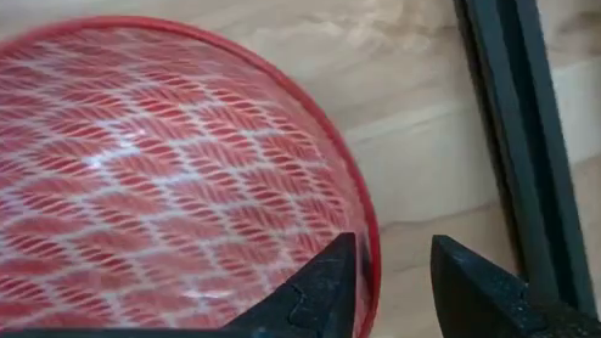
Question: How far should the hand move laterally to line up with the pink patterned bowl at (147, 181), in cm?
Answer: left by 8.6 centimeters

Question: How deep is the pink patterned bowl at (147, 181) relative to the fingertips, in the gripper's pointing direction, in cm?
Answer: 3.6 centimeters

